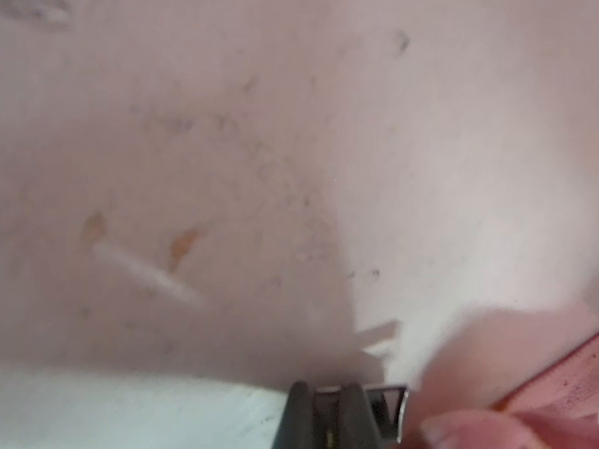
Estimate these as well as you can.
Input: How far is the surface at column 134, row 314 located from the surface at column 391, row 284?
[1] 11.1 centimetres
[2] 5.0 centimetres
[3] 3.4 centimetres
[4] 7.5 centimetres
Output: 2
Input: Where along the depth axis is the surface at column 391, row 284, counting from the camera?
[1] 2.7 centimetres
[2] 5.1 centimetres
[3] 9.4 centimetres
Output: 3
Input: Of the surface at column 227, row 380 and the surface at column 134, row 314, which lies nearer to the camera?
[1] the surface at column 227, row 380
[2] the surface at column 134, row 314
Output: 2
Input: In this picture, how far from the camera is the surface at column 488, row 161?
[1] 3.6 centimetres
[2] 8.0 centimetres
Output: 2
Input: Can you tell how far the surface at column 505, row 9 is from the camera?
[1] 0.6 centimetres
[2] 1.2 centimetres
[3] 5.9 centimetres
[4] 2.7 centimetres
Output: 3
Input: Checking: how far is the surface at column 593, row 2 from the surface at column 227, row 380?
[1] 16.6 centimetres
[2] 9.1 centimetres
[3] 5.0 centimetres
[4] 2.8 centimetres
Output: 2
Input: the depth at the surface at column 339, row 183?
[1] 6.9 centimetres
[2] 12.2 centimetres
[3] 21.6 centimetres
Output: 1
Input: How long would a straight line from the surface at column 488, row 161 to the surface at column 339, row 183 be?
[1] 3.1 centimetres
[2] 6.9 centimetres
[3] 4.6 centimetres
[4] 10.1 centimetres
Output: 1
